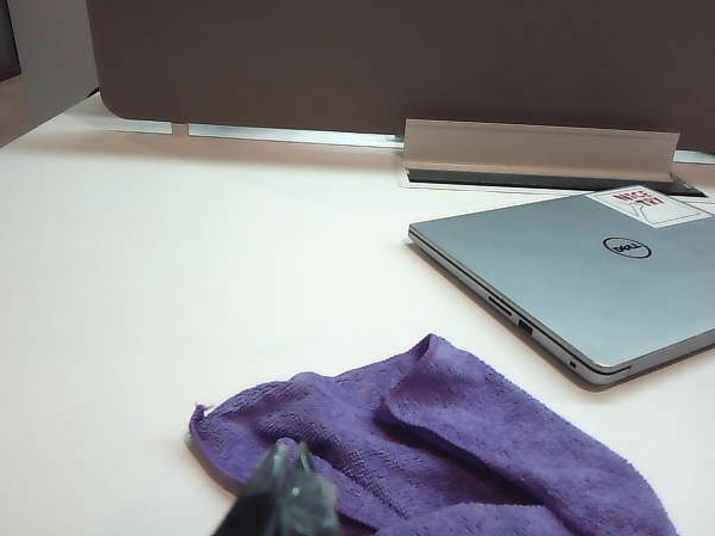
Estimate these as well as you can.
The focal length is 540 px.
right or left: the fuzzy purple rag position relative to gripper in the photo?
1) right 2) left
1) right
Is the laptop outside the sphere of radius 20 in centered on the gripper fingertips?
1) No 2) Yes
1) No
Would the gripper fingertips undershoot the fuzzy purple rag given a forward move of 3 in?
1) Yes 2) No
1) Yes
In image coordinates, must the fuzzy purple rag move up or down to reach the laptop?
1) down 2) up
2) up
